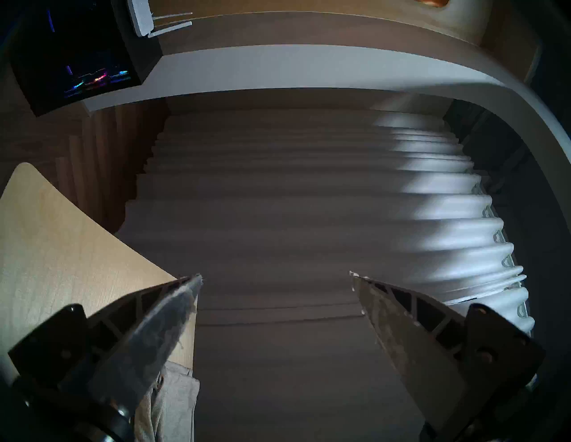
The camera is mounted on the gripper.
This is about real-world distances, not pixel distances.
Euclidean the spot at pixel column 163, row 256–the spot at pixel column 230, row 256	0.39 m
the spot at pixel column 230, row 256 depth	1.23 m
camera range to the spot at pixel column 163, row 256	1.21 m
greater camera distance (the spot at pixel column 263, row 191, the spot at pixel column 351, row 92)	the spot at pixel column 351, row 92
